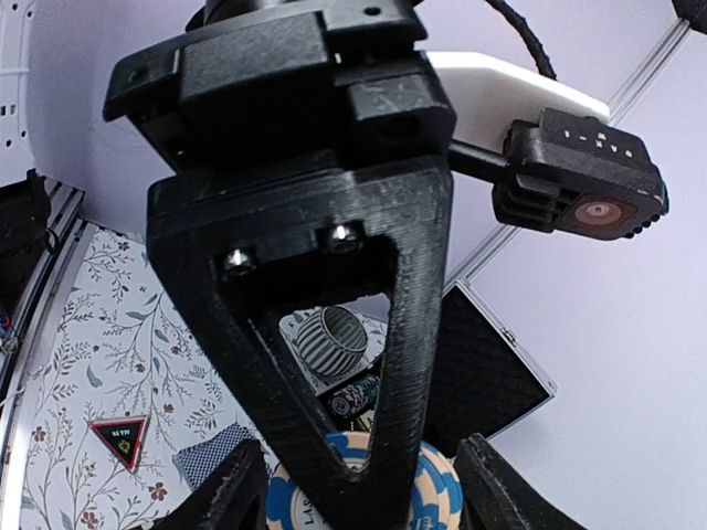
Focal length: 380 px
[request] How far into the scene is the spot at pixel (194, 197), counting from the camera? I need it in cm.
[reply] 7.5 centimetres.
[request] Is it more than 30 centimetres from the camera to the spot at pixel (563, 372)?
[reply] Yes.
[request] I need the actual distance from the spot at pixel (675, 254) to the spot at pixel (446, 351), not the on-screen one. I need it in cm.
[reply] 42.2 centimetres.
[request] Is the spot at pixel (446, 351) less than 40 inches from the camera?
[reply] Yes.
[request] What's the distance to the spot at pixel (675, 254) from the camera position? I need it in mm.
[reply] 462 millimetres.
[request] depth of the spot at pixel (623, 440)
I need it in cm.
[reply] 44.0 centimetres.
